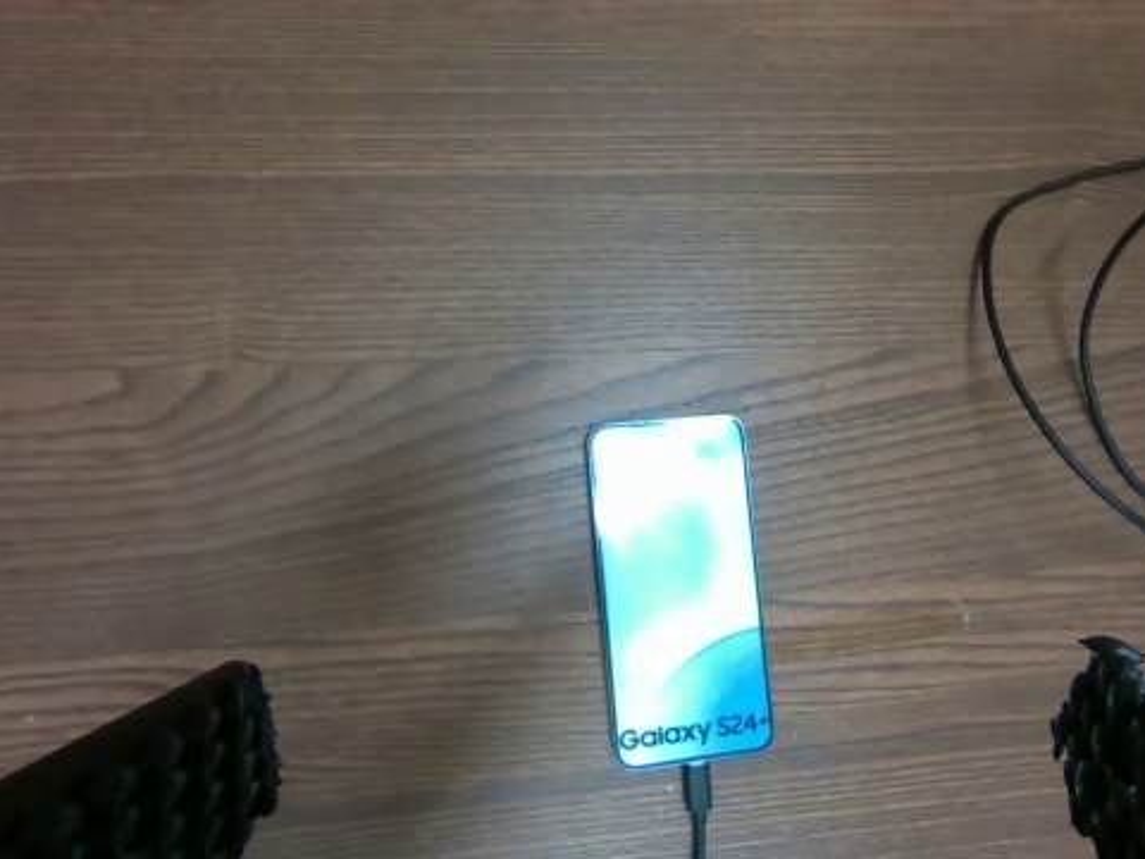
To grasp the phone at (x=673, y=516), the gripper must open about three inches.
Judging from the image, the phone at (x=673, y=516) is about six inches long.
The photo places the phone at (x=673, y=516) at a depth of fourteen inches.
